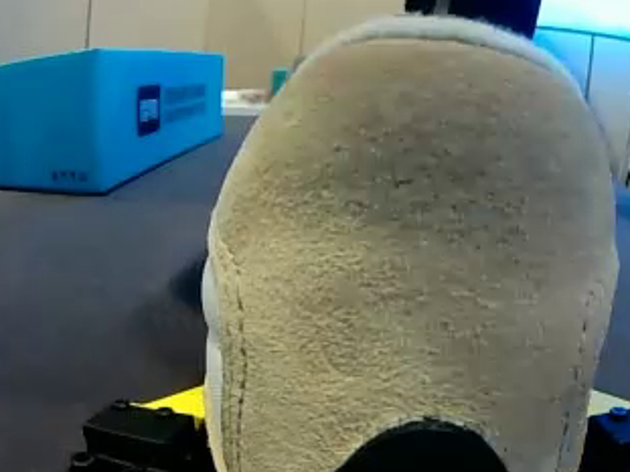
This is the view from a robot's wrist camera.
Given the spot at (x=104, y=94) and the spot at (x=312, y=43), return the one closer to the camera.
Answer: spot at (x=104, y=94)
What's the depth to the spot at (x=475, y=108) (meters)? Just the number.
Answer: 0.051
What's the camera's distance to the spot at (x=302, y=51) (meters)? Just the number.
Answer: 2.350
What distance separates the spot at (x=104, y=94) from the spot at (x=308, y=92) (meters)? Just the number.
Answer: 0.385
Tell me the distance between the camera and the spot at (x=308, y=92). (in meters) Just the number.
Answer: 0.057
How far apart, point to point, are the spot at (x=312, y=43) and the spot at (x=302, y=51) (meters)? Just the number.
Answer: 0.078
How far is the spot at (x=90, y=152) beyond the spot at (x=124, y=396) as seen from the camera (meters)? Just the number.
Answer: 0.222
What's the length of the vector from the spot at (x=90, y=152) to the spot at (x=124, y=396) (meters)? Just the number.
Answer: 0.300
